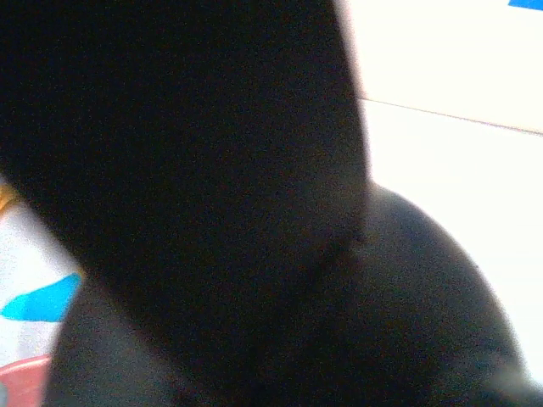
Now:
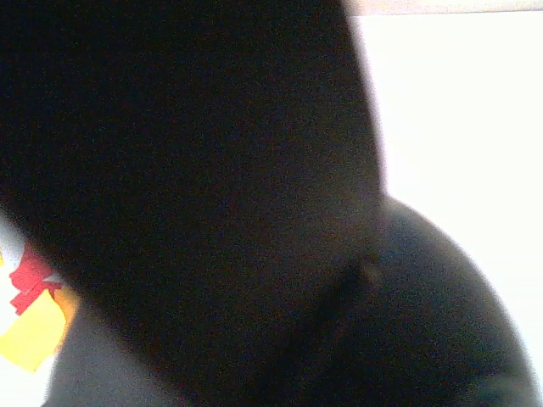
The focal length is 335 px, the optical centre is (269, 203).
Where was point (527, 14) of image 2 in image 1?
[437, 118]
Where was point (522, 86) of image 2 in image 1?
[438, 179]
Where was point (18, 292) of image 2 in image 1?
out of view
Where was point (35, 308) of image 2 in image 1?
out of view
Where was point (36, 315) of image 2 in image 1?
out of view
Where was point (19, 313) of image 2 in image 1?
out of view
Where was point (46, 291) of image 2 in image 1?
out of view
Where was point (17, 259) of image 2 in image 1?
out of view
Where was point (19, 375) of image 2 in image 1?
out of view
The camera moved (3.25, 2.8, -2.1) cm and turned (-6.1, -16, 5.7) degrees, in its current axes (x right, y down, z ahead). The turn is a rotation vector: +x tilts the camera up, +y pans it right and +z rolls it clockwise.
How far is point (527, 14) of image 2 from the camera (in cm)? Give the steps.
Match in image 1: (437, 118)
Lens distortion: small
With the camera's turn undone = (437, 118) rotated by (6.1, 16, -5.7) degrees = (574, 29)
Parallax in x = 574 − 527 = 47 px
Pixels from centre = 574 − 269 = 305 px
Depth = (focal length × move right − pixels from centre × move ahead) ÷ parallax = (335 × 3.25 − 305 × (-2.1)) ÷ 47 = (1088.75 − (-640.5)) ÷ 47 = 1729.25 ÷ 47 = 36.8 cm
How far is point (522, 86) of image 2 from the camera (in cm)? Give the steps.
Match in image 1: (438, 179)
Lens distortion: small
With the camera's turn undone = (438, 179) rotated by (6.1, 16, -5.7) degrees = (577, 107)
Parallax in x = 577 − 522 = 55 px
Pixels from centre = 577 − 269 = 308 px
Depth = (focal length × move right − pixels from centre × move ahead) ÷ parallax = (335 × 3.25 − 308 × (-2.1)) ÷ 55 = (1088.75 − (-646.8)) ÷ 55 = 1735.55 ÷ 55 = 31.6 cm
